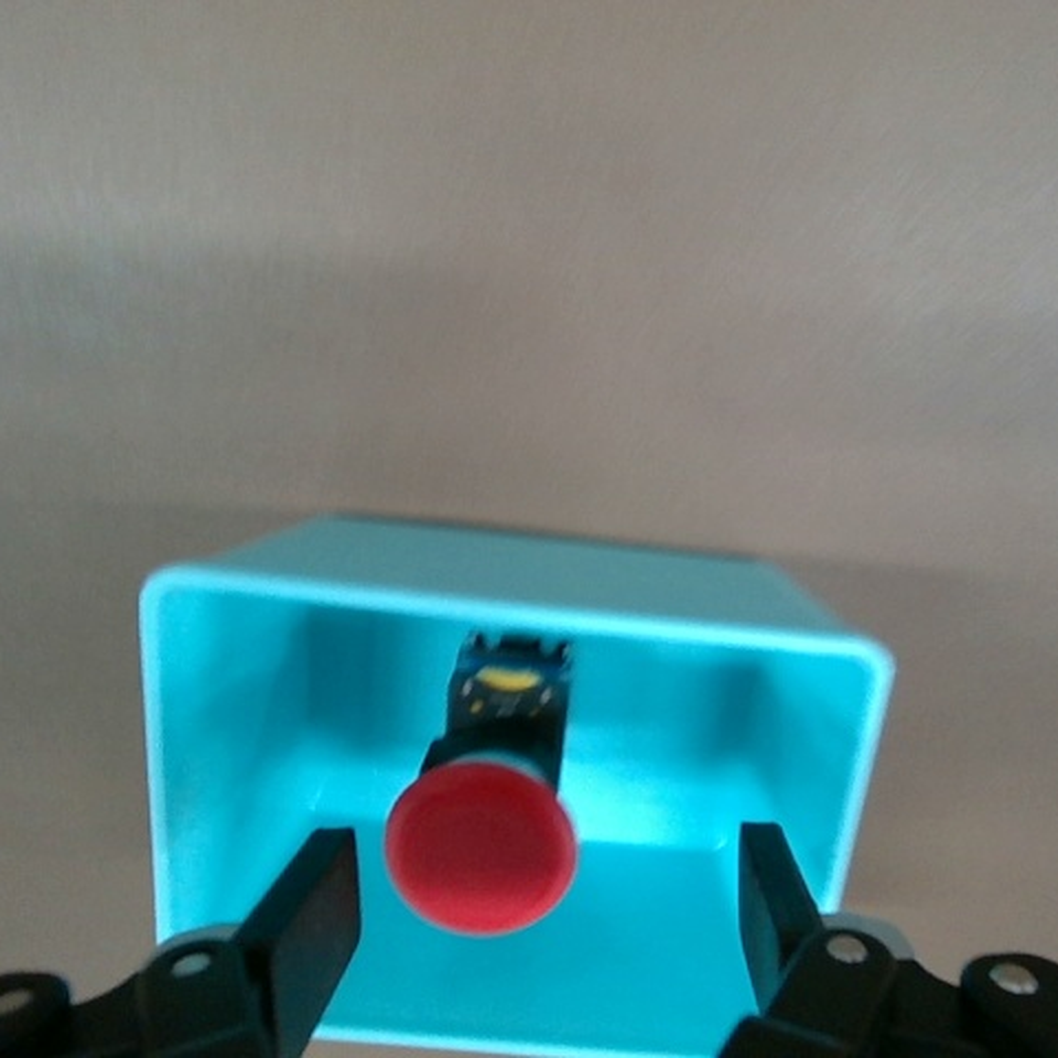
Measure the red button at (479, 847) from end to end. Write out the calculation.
True size ≈ 3.7 cm
Opposite edges: (386, 847), (576, 847)
Size in pixels = 576 − 386 = 190 px
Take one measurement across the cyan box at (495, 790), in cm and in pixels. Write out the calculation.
True size ≈ 14.4 cm
Opposite edges: (148, 762), (855, 821)
Size in pixels = √((855 − 148)² + (821 − 762)²) = 709 px
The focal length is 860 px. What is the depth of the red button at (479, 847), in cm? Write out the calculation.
Depth = focal length × true size / size in pixels = 860 × 3.7 / 190 = 16.7 cm
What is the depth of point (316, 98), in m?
0.197
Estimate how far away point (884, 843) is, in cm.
25.4
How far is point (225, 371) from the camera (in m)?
0.214
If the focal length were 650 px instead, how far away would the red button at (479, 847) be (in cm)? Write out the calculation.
Depth = focal length × true size / size in pixels = 650 × 3.7 / 190 = 12.7 cm
